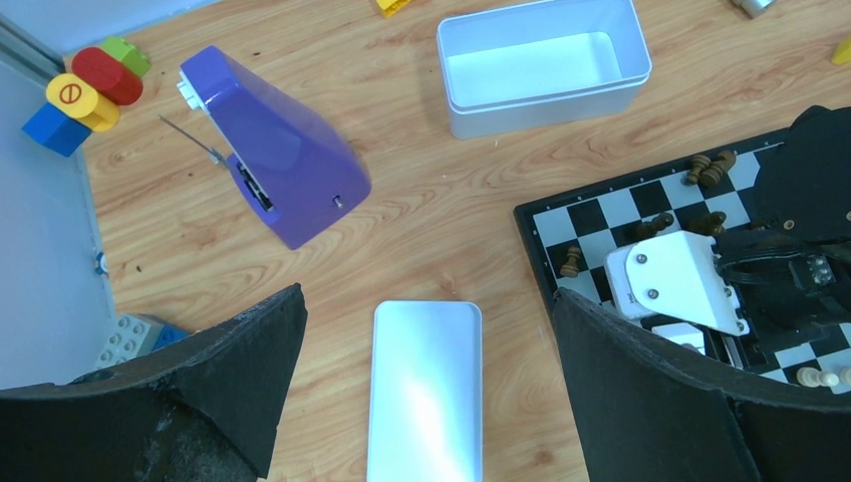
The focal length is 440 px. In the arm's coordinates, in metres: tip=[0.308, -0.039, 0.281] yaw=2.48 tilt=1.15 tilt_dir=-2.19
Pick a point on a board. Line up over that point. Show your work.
Board: pixel (586, 218)
Going straight down, the gripper lands at: (456, 337)
Error right in the picture ≈ 0.124 m
Error up in the picture ≈ 0.111 m
Picture right, in the arm's axes = (cos(yaw), sin(yaw)) = (cos(2.48), sin(2.48)) = (-0.789, 0.614)
Picture up, in the arm's axes = (-sin(yaw), cos(yaw)) = (-0.614, -0.789)
Move = error right × picture right + error up × picture up = 0.124 × (-0.789, 0.614) + 0.111 × (-0.614, -0.789) = (-0.166, -0.011) m
Goal = tip + move = (0.308, -0.039) + (-0.166, -0.011) = (0.142, -0.050) m
Distance to move = √((-0.166)² + (-0.011)²) = 0.166 m
Already lined up (within 0.02 m)? 0.166 ≥ 0.02, so no
